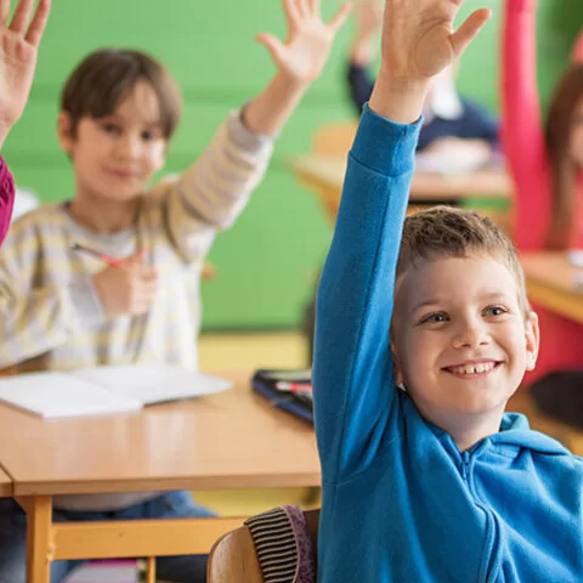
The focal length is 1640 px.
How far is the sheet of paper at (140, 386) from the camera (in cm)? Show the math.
Endpoints: (87, 381), (228, 381)
True size ≈ 21.2 cm
Apparent size = 228 - 87 = 141 px
Depth = focal length * true size / apparent size = 1640 * 21.2 / 141 = 246.6 cm
